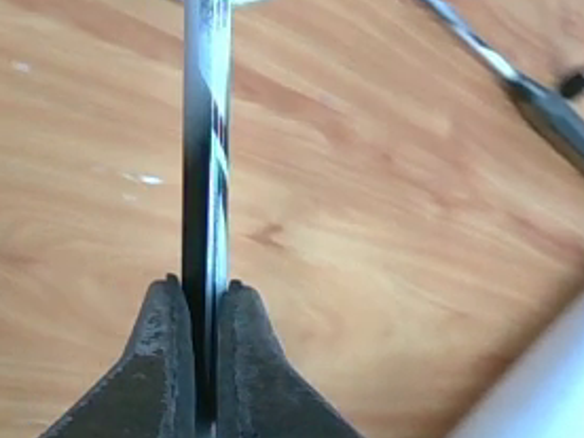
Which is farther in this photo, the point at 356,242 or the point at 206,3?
the point at 356,242

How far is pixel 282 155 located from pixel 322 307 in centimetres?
7.6

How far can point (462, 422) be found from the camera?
518 mm

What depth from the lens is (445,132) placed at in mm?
543

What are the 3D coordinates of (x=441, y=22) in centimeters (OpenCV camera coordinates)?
(8.7, -11.6, 54.6)

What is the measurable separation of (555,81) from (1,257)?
19.50 inches

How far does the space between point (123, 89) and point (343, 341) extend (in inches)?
7.02

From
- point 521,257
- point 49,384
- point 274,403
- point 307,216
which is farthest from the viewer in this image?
point 521,257

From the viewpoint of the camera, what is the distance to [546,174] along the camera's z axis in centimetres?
65.9

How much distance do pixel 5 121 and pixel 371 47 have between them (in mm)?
237

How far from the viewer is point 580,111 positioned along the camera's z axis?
0.721m

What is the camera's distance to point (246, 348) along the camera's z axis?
0.378 feet

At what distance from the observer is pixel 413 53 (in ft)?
1.703

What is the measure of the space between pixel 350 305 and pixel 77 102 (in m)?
0.191

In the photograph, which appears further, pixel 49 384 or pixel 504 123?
pixel 504 123

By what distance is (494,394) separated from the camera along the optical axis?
538 millimetres

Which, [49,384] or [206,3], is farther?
[49,384]

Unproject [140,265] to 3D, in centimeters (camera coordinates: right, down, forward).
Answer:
(-5.8, 1.8, 34.5)

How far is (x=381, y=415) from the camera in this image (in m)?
0.475

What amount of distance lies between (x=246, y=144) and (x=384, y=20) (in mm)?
141

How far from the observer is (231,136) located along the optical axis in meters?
0.391

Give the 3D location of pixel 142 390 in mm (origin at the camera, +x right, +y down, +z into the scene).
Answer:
(-16, 19, 100)

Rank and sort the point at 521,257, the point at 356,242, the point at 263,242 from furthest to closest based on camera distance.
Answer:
1. the point at 521,257
2. the point at 356,242
3. the point at 263,242
